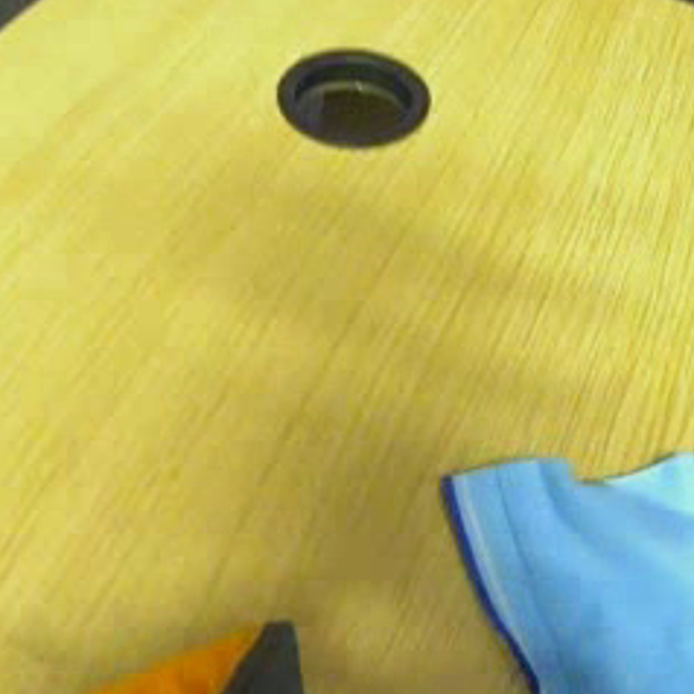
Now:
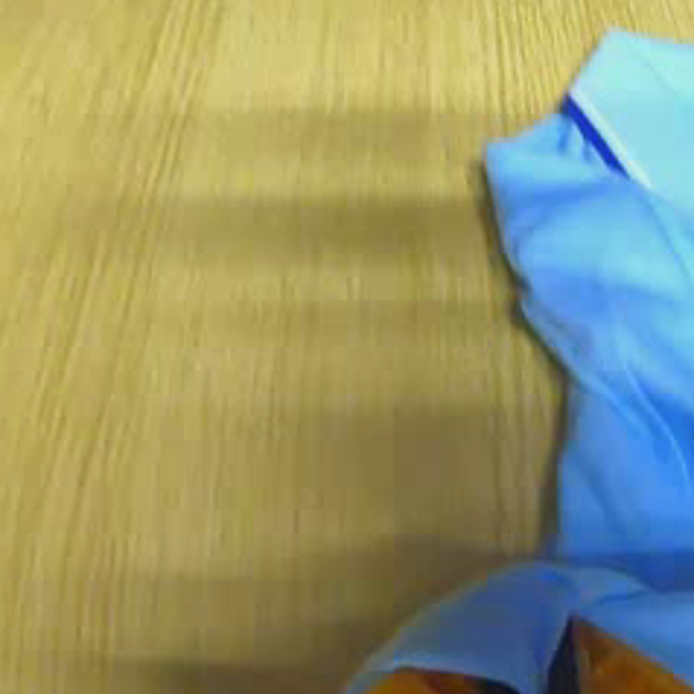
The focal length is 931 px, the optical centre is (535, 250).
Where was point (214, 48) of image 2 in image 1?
out of view
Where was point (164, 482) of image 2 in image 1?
out of view
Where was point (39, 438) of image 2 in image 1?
hidden
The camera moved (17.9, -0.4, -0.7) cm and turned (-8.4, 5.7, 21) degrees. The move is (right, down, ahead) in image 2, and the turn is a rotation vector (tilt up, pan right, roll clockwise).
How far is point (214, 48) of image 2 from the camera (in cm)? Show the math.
Same point in image 1: out of view, so can't triangulate
Depth ≈ 36.9 cm
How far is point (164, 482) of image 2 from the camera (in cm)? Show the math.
Same point in image 1: out of view, so can't triangulate
Depth ≈ 25.1 cm
